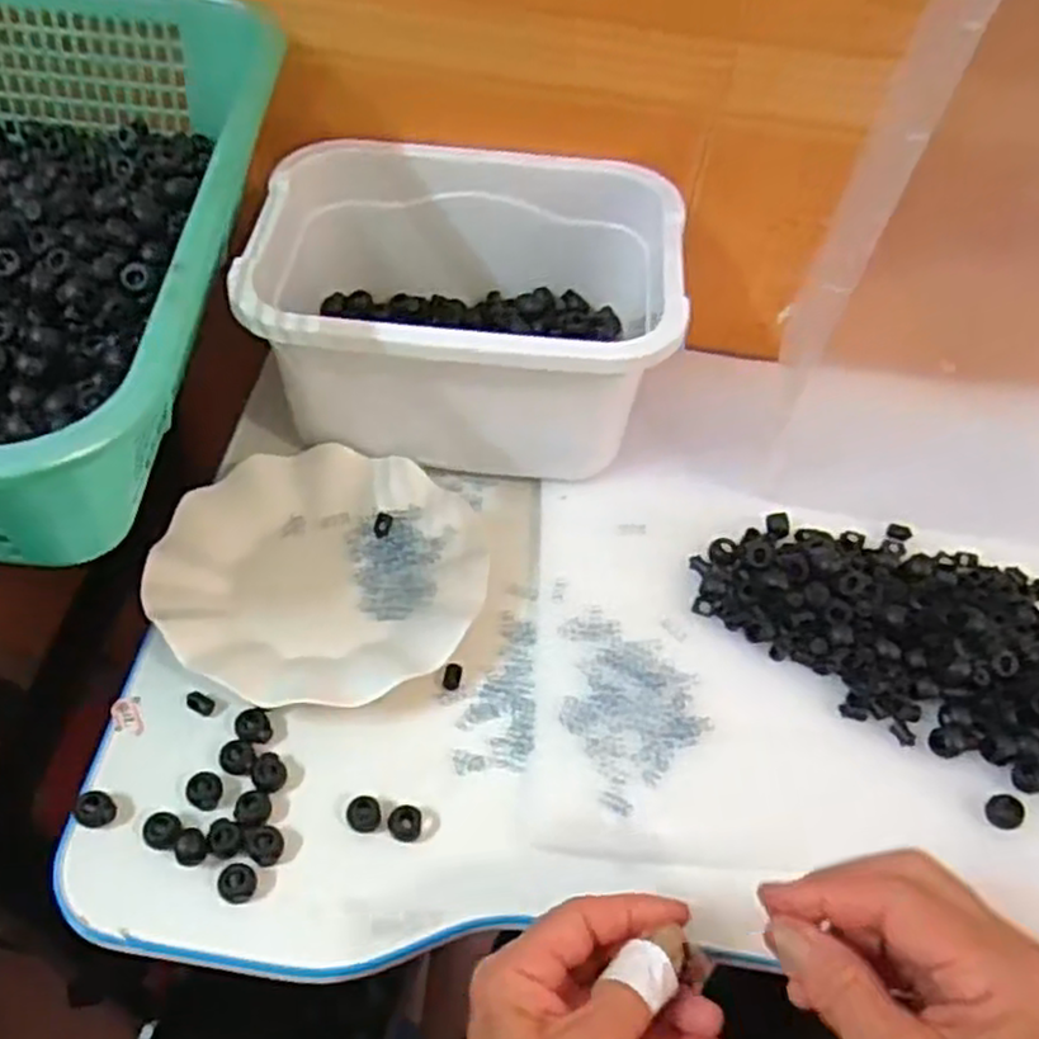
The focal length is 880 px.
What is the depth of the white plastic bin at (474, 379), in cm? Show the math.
Edge pixels: (229, 309), (690, 309)
True span ~ 28.5 cm
Span in the image = 690 - 229 = 461 px
Depth = focal length * true span / span in the image = 880 * 28.5 / 461 = 54.4 cm
